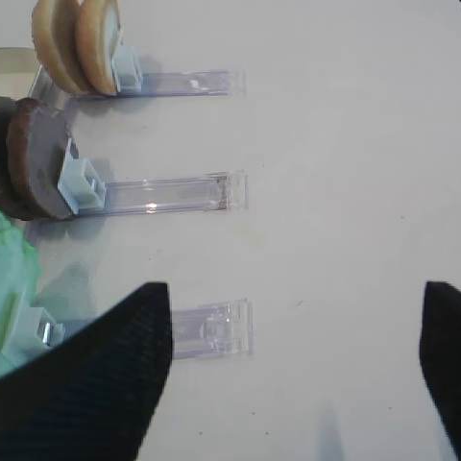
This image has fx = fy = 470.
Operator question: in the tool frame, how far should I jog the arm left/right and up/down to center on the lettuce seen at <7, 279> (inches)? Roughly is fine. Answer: left 7, down 3
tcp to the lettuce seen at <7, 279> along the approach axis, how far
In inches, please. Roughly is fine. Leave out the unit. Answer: 6
